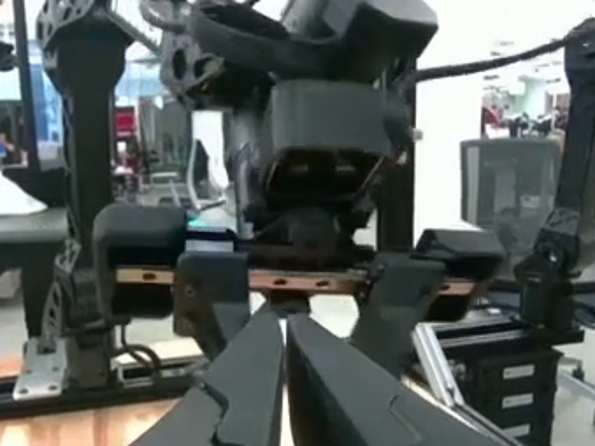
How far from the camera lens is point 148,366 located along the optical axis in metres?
0.618

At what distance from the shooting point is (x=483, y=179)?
2.508 m

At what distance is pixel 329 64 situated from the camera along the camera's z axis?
26.8 centimetres

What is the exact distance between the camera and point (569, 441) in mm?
2209

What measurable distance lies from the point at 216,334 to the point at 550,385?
0.680m

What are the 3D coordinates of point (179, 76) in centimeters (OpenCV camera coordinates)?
(-7.0, -8.6, 33.2)

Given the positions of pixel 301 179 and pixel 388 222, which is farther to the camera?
pixel 388 222

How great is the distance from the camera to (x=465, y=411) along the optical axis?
60.8cm

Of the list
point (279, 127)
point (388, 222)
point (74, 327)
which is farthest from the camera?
point (388, 222)

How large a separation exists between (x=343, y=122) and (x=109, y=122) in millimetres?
373

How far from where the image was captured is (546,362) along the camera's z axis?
2.539 ft

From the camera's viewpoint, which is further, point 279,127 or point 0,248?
point 0,248

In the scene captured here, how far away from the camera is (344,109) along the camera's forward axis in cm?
23.8

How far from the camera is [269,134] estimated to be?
0.240m

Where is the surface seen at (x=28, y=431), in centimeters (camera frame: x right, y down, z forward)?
(-27.0, 20.9, 53.7)

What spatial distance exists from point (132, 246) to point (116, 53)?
356mm

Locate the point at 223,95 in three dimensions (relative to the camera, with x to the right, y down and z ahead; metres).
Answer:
(-0.041, -0.070, 0.312)

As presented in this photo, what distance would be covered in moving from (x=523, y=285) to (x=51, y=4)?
2.199ft

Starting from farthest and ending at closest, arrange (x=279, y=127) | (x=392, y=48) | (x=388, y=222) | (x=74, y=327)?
(x=388, y=222)
(x=74, y=327)
(x=392, y=48)
(x=279, y=127)

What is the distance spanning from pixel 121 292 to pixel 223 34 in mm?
130

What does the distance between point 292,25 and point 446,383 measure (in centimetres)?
47.6

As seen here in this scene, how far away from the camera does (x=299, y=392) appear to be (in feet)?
0.291

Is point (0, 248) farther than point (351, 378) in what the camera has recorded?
Yes
